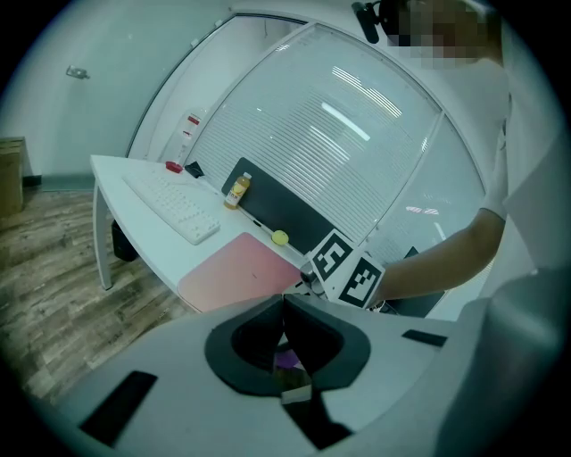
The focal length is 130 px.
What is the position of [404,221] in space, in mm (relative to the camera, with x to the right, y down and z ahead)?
(762, -46, 679)

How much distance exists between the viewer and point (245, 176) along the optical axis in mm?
616

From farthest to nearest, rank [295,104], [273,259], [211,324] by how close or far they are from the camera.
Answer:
1. [295,104]
2. [273,259]
3. [211,324]

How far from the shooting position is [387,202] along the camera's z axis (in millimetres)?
671

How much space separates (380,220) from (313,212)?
416 millimetres

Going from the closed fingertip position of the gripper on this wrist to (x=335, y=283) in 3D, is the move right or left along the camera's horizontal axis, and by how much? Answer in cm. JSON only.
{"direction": "right", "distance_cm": 4.7}

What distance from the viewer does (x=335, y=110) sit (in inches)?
23.60

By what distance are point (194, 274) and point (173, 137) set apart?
2267 mm

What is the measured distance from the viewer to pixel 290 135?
0.66m

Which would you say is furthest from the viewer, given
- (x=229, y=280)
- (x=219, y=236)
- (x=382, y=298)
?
(x=219, y=236)

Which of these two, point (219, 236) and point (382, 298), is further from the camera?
point (219, 236)

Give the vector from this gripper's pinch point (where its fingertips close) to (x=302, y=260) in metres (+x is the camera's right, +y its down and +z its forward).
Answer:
(0.097, 0.114, 0.600)

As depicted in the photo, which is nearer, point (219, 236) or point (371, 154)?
point (219, 236)

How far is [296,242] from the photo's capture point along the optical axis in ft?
2.44

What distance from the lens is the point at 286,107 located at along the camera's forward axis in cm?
62.2

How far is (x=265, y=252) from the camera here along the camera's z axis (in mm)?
526

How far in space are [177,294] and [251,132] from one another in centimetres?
82.8

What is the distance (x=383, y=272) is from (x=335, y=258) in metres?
0.07

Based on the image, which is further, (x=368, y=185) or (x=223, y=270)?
(x=368, y=185)

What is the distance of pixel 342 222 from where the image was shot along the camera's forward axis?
2.367 feet

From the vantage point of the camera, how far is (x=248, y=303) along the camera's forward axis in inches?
3.42

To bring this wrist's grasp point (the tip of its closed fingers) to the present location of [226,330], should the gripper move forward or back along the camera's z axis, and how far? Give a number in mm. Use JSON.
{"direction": "back", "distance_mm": 56}

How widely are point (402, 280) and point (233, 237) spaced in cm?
47.0

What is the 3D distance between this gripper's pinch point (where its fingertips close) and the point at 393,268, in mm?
167

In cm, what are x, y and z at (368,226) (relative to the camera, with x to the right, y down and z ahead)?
(49.3, -1.7, 71.0)

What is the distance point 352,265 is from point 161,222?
0.42 metres

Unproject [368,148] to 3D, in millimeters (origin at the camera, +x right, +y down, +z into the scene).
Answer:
(487, -459, 625)
